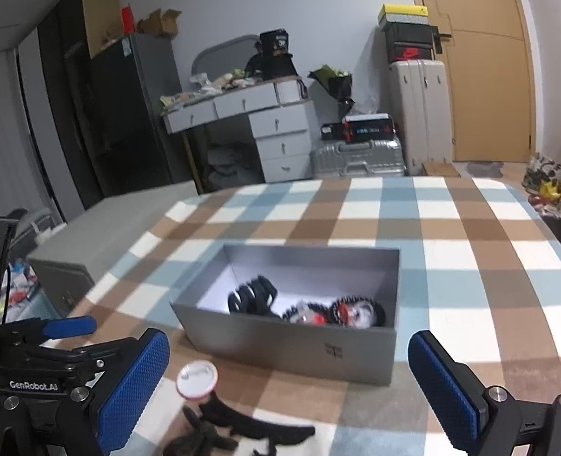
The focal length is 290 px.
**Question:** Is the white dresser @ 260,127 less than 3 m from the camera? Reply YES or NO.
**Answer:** YES

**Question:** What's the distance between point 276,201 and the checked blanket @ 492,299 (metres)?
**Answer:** 0.42 m

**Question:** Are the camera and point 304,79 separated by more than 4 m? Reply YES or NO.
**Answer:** NO

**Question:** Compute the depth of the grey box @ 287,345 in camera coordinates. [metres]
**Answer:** 0.19 m

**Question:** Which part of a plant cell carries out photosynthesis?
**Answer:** The chloroplast

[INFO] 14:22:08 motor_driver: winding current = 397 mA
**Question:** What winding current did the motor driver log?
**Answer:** The motor driver logged a winding current of 397 mA.

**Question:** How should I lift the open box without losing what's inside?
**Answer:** Keep it level, supporting the bottom.

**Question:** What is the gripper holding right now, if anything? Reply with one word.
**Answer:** Nothing

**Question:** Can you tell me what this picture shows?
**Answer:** A gripper with blue pads faces an open grey box of small items on a checked cloth, in a cluttered room with drawers, luggage and a wooden door.

